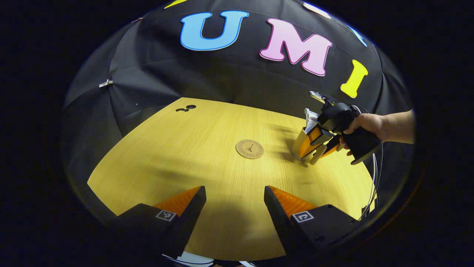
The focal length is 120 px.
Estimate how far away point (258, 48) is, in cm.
38.4
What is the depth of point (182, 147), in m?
0.33
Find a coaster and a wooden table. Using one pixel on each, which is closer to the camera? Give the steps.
Coaster: at (249, 148), depth ≈ 37.2 cm
Wooden table: at (185, 155), depth ≈ 30.7 cm
Comparison: 30.7 < 37.2
Closer: wooden table
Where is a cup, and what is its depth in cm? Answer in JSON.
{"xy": [299, 142], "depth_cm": 35.7}
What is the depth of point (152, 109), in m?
0.56
